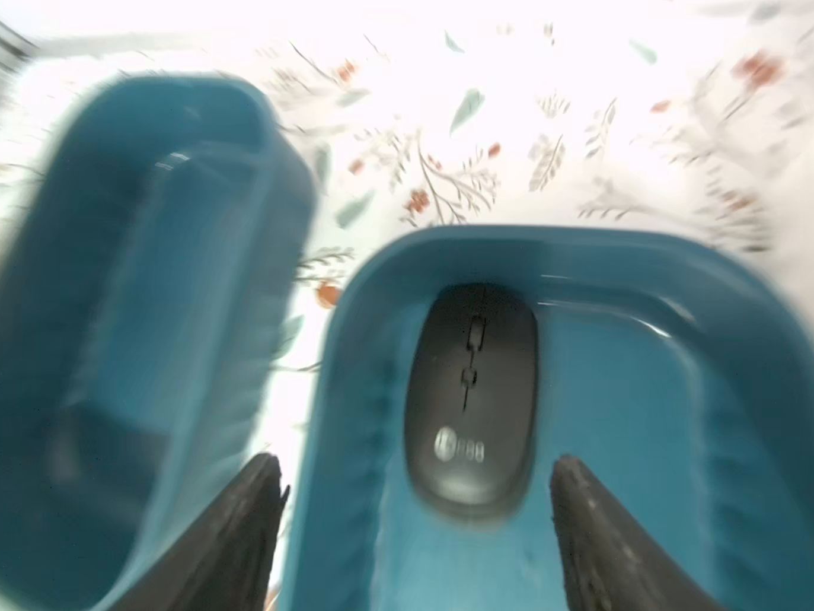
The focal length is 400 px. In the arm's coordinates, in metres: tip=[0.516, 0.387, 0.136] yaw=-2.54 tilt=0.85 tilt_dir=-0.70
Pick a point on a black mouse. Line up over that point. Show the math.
Black mouse: at (470, 397)
Going straight down, the gripper lands at: (477, 450)
Gap right in the image ≈ -0.002 m
Gap up in the image ≈ 0.021 m
Image right, in the arm's axes = (cos(yaw), sin(yaw)) = (cos(-2.54), sin(-2.54)) = (-0.824, -0.566)
Image up, in the arm's axes = (-sin(yaw), cos(yaw)) = (0.566, -0.824)
Move = gap right · image right + gap up · image up = -0.002 · (-0.824, -0.566) + 0.021 · (0.566, -0.824) = (0.014, -0.016) m
Target = tip + move = (0.516, 0.387) + (0.014, -0.016) = (0.530, 0.371) m
Distance to move = √(0.014² + (-0.016)²) = 0.021 m
Already lined up (within 0.02 m)? 0.021 ≥ 0.02, so no
